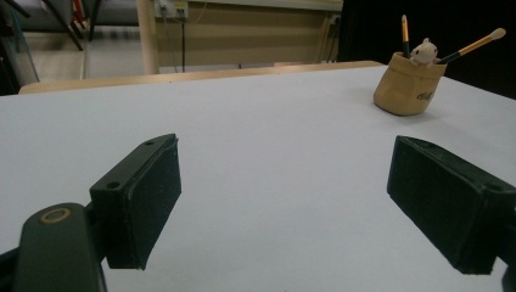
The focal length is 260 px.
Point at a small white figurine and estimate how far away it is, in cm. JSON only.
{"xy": [422, 50], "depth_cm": 33.4}
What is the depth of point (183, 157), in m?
0.248
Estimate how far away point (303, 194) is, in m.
0.223
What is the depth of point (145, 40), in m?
1.580
